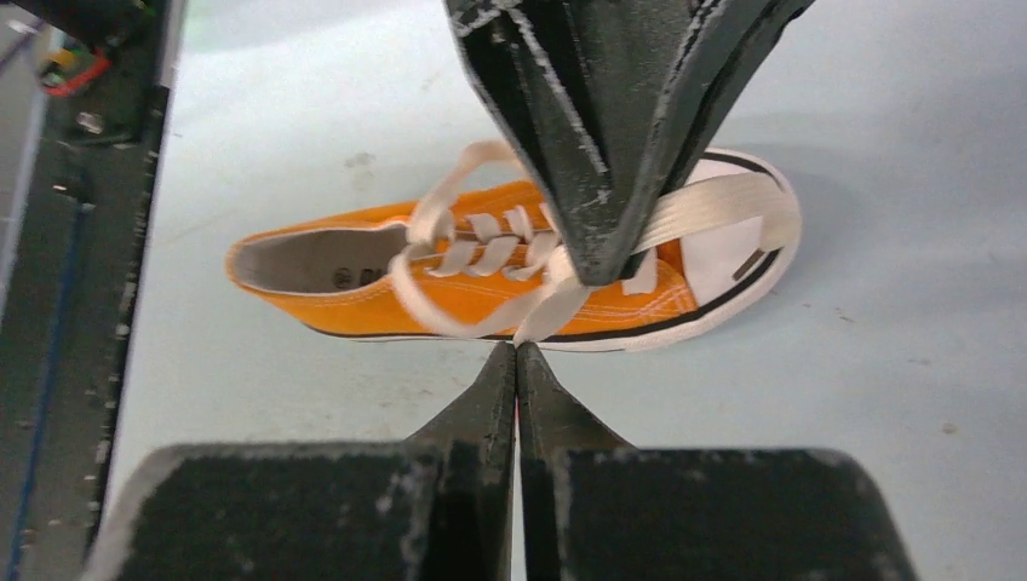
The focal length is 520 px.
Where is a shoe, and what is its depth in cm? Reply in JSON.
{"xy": [443, 266], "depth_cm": 20.9}
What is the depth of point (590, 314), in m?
0.23
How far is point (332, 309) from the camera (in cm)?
24.1
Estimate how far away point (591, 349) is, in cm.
24.7
